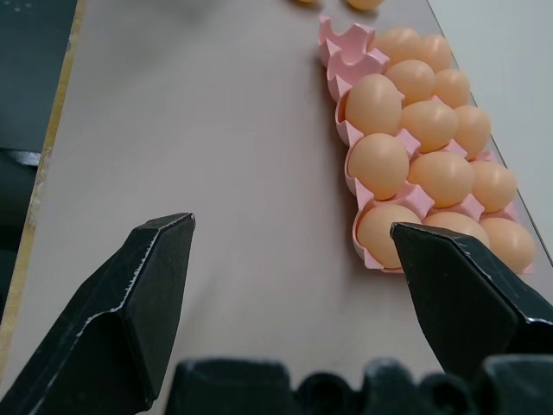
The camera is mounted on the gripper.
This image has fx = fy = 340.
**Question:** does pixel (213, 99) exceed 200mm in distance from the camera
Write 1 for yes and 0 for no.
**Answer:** 1

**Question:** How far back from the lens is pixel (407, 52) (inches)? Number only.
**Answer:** 11.4

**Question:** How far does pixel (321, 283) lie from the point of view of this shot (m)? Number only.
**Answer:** 0.204

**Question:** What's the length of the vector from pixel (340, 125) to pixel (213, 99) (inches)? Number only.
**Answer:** 3.6

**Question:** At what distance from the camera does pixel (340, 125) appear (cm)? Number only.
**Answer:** 24.2

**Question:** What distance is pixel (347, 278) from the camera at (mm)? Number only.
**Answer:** 212

